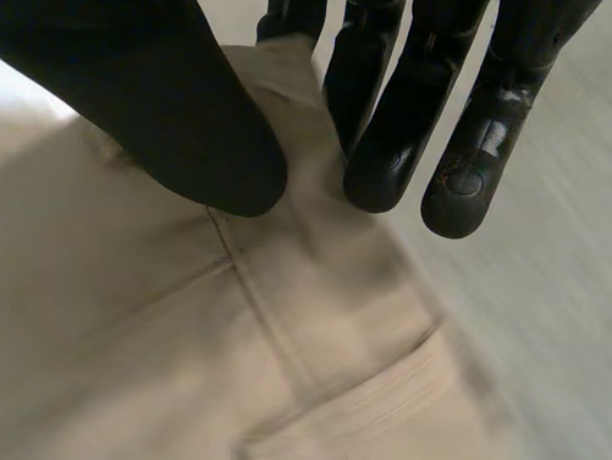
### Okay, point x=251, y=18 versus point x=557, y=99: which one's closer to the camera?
Point x=557, y=99.

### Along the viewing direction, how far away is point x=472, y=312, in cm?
Around 59 centimetres.

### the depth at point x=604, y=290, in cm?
Around 53 centimetres.

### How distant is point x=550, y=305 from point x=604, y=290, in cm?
Around 6 centimetres.

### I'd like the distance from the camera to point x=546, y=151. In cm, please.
Around 57 centimetres.

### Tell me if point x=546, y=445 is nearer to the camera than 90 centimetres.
Yep.

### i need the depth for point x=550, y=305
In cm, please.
Around 55 centimetres.

